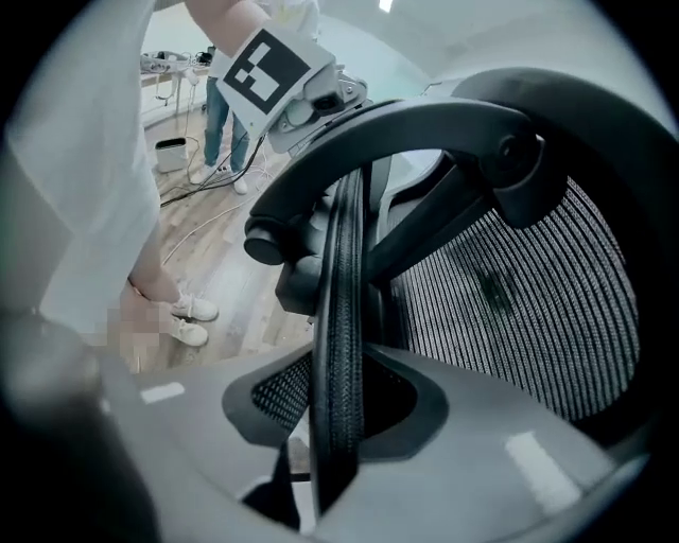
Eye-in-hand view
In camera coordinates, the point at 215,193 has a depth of 1085 mm.
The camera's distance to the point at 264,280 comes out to 1017 mm.
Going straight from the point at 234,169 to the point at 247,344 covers 1426 mm.
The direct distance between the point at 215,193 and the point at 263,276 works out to 871 mm.
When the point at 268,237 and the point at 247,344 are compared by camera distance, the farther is the point at 247,344.
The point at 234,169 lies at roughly 1147 mm from the camera.
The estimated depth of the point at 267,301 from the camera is 969 mm.
